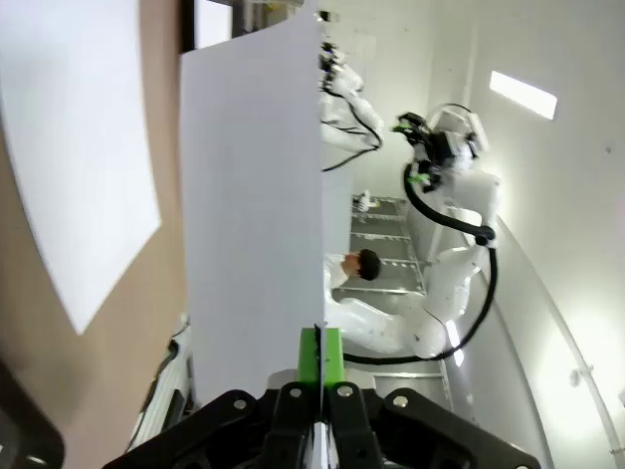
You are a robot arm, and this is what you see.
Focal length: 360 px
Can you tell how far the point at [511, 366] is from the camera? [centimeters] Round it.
256 centimeters
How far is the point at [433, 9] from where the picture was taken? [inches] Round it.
169 inches
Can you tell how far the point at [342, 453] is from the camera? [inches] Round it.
3 inches
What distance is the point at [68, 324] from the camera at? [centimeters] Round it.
26 centimeters
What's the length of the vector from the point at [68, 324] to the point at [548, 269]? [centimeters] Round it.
292 centimeters
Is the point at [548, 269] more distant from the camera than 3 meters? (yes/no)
no
